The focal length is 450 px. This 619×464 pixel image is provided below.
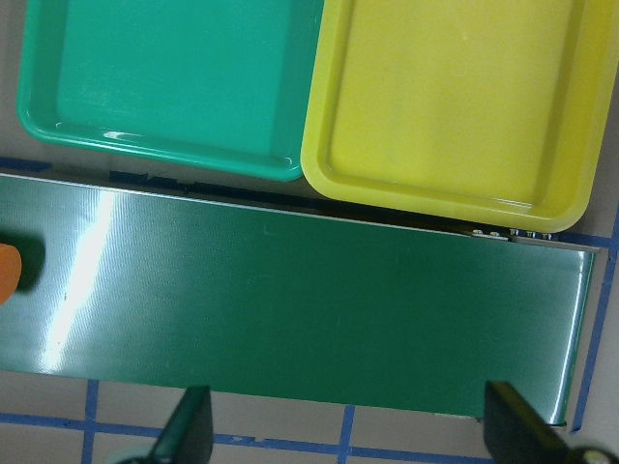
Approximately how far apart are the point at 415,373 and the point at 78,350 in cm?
26.9

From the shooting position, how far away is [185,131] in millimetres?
399

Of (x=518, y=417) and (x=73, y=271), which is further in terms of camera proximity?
(x=73, y=271)

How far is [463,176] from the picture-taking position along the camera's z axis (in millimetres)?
419

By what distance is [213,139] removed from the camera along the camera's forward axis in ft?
1.316

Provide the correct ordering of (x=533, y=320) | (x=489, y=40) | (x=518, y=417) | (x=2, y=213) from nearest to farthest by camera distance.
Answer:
(x=518, y=417), (x=2, y=213), (x=533, y=320), (x=489, y=40)

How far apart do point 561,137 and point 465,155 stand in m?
0.090

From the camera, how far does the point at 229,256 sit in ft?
1.147

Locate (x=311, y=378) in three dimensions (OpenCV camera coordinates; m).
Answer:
(0.000, 0.119, 0.364)

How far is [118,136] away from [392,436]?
381 millimetres

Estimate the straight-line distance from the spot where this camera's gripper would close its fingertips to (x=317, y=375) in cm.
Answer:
21.2

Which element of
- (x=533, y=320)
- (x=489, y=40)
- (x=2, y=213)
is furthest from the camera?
(x=489, y=40)

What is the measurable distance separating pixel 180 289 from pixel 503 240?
0.259m

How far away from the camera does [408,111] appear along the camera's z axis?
0.409m

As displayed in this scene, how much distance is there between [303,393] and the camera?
1.198ft

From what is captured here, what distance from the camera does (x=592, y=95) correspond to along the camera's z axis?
1.293ft

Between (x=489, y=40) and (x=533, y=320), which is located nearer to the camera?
(x=533, y=320)

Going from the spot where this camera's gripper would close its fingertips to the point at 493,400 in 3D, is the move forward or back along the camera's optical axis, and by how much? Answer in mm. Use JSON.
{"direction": "back", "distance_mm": 23}

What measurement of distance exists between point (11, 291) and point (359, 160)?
11.71 inches

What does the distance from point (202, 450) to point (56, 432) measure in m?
0.379

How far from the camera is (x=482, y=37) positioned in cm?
40.5

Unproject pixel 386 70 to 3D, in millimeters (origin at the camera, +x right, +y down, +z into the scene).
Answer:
(67, -145, 403)

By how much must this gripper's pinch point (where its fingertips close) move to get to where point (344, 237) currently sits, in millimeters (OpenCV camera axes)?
(14, -54, 192)

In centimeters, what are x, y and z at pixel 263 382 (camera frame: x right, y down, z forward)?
(-3.9, 12.1, 36.2)

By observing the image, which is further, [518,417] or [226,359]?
[226,359]

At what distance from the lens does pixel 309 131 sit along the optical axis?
1.243 ft

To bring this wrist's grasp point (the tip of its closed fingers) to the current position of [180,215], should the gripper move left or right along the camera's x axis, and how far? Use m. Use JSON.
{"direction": "left", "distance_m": 0.112}
